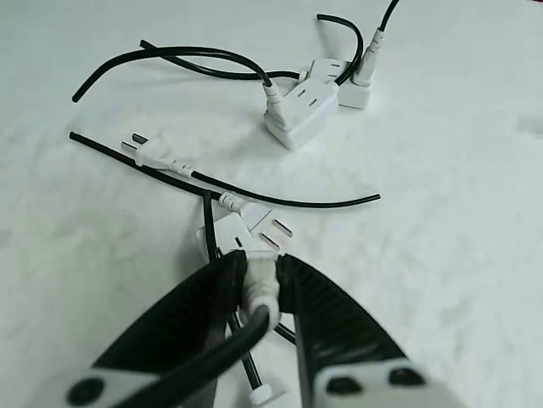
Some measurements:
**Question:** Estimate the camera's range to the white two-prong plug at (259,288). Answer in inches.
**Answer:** 4.8 inches.

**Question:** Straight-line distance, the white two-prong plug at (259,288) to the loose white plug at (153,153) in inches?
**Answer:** 6.6 inches.

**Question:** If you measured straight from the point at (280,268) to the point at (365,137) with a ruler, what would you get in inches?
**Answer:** 6.9 inches.

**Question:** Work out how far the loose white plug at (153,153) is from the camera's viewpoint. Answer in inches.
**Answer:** 10.2 inches.

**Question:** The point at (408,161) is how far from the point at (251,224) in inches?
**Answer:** 4.8 inches.

